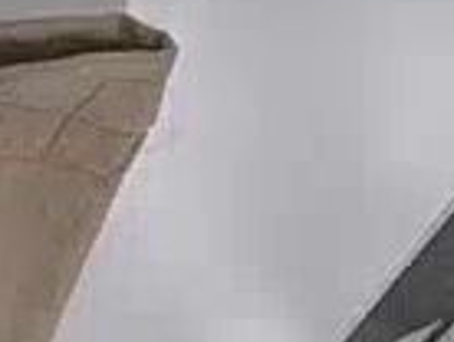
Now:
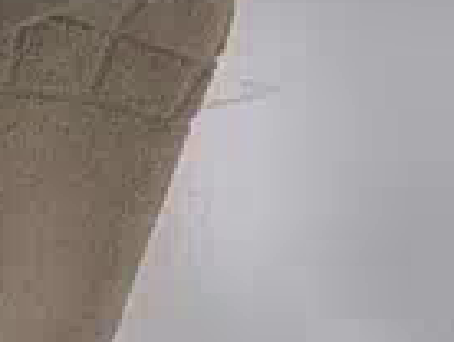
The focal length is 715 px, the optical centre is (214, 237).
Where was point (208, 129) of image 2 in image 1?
[134, 168]
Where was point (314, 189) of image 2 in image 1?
[221, 207]
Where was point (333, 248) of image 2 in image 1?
[237, 253]
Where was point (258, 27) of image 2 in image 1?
[179, 86]
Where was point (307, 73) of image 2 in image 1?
[219, 118]
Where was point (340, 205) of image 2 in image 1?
[243, 218]
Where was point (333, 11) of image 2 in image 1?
[242, 69]
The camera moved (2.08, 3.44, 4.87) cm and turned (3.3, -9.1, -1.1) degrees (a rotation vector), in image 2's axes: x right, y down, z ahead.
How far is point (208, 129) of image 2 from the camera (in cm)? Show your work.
Same point in image 1: (134, 168)
Lens distortion: small
Corrected for the turn = (134, 168) rotated by (-3.3, 9.1, 1.1) degrees = (249, 209)
Shift in y = 209 − 129 = 80 px
Pixels from centre = 209 − 237 = -28 px
Depth = (focal length × move down − pixels from centre × move ahead) / shift = (715 × 3.44 − (-28) × 4.87) / 80 = (2459.6 − (-136.36)) / 80 = 2595.96 / 80 = 32.4 cm
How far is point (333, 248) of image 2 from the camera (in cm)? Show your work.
Same point in image 1: (237, 253)
Lens distortion: small
Corrected for the turn = (237, 253) rotated by (-3.3, 9.1, 1.1) degrees = (352, 297)
Shift in y = 297 − 248 = 49 px
Pixels from centre = 297 − 237 = 60 px
Depth = (focal length × move down − pixels from centre × move ahead) / shift = (715 × 3.44 − 60 × 4.87) / 49 = (2459.6 − 292.2) / 49 = 2167.4 / 49 = 44.2 cm
